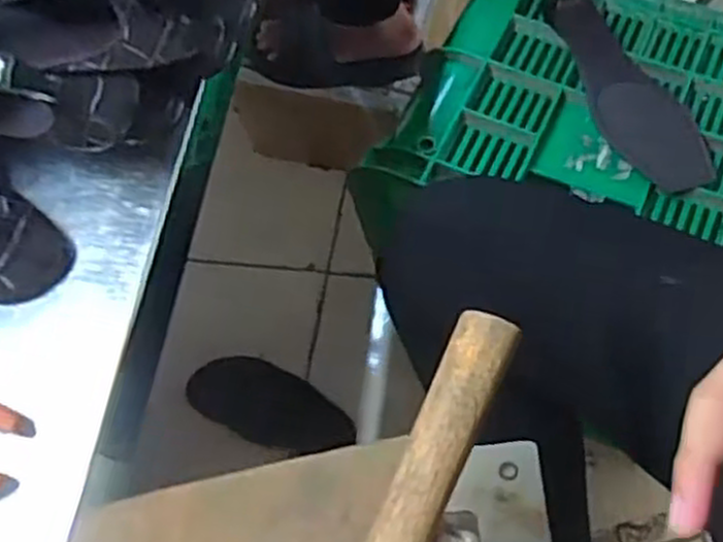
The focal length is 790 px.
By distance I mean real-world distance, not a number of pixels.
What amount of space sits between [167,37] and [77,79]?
0.049 m

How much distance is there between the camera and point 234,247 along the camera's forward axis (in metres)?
1.352

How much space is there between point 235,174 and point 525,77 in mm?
743

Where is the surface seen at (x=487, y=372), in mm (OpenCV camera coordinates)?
(57, 45, 349)

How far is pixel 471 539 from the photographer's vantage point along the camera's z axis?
339 mm

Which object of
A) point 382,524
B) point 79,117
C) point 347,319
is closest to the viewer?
point 382,524

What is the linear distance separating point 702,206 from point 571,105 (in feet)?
0.510

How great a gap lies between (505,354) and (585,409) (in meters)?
0.242

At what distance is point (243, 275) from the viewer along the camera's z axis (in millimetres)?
1359

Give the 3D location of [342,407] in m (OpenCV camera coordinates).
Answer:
(-0.021, 0.205, 1.219)

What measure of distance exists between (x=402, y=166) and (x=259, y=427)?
2.076 ft

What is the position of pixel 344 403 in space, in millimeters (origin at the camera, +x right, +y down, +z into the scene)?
(-18, 199, 1220)

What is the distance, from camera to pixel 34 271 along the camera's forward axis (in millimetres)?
455

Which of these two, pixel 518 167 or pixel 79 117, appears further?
pixel 518 167

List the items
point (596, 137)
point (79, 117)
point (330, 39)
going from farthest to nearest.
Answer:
point (330, 39) > point (596, 137) > point (79, 117)

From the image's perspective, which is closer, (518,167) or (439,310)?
(439,310)

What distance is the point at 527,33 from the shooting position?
75.6cm

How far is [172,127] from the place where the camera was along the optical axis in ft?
1.656

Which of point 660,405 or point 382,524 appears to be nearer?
point 382,524

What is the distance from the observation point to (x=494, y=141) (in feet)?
2.357

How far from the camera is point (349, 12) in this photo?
146.0 cm

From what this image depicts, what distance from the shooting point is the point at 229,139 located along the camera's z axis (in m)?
1.399

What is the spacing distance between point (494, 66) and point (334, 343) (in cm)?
62.2
